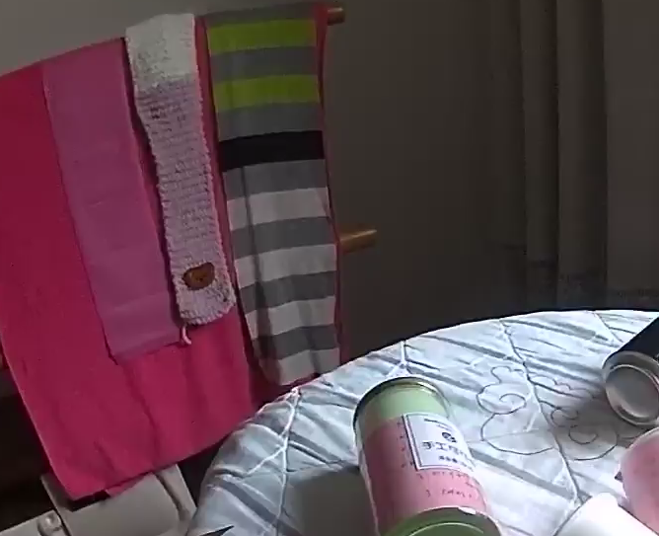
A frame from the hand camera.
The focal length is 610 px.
Q: Tell me how far into the scene the spot at pixel (628, 280) sits, measured from the camera. Use a full sentence.
A: The distance between the lens and the spot at pixel (628, 280) is 113.2 centimeters.
Q: is the spot at pixel (36, 16) closer than 190 centimeters to the camera
A: yes
Q: How much farther away does the spot at pixel (566, 260) sit than the spot at pixel (30, 87)? Use a full sentence.
A: The difference in camera distance, the spot at pixel (566, 260) minus the spot at pixel (30, 87), is 30.6 centimeters.
Q: The spot at pixel (45, 314) — depth? Use a full sentence.
A: The camera is separated from the spot at pixel (45, 314) by 103.2 centimeters.
Q: Camera distance of the spot at pixel (90, 392)? Use a full sentence.
A: From the look of it, the spot at pixel (90, 392) is 107.6 centimeters from the camera.
Q: Distance between the spot at pixel (36, 16) and the spot at pixel (466, 334) please
Use a full sentence.
A: As the crow flies, the spot at pixel (36, 16) to the spot at pixel (466, 334) is 118.5 centimeters.
Q: please estimate depth for the spot at pixel (466, 334)
Use a full sentence.
A: From the look of it, the spot at pixel (466, 334) is 57.0 centimeters from the camera.
